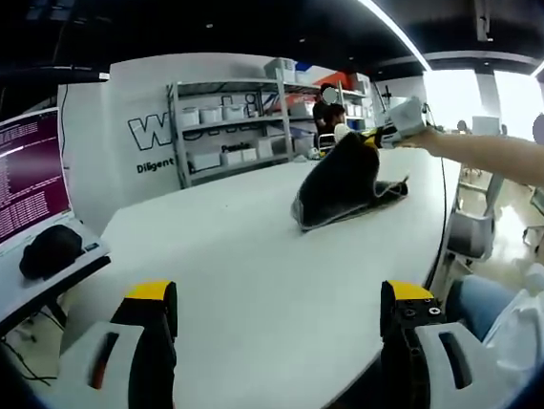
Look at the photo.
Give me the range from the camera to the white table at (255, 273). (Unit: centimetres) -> 30.1 cm
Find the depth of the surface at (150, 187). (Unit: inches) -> 94.4 in
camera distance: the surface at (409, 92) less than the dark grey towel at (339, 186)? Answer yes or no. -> no
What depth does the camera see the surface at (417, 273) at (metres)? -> 0.216 m
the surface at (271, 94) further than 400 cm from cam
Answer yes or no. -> no
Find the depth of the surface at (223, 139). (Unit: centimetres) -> 291.3 cm
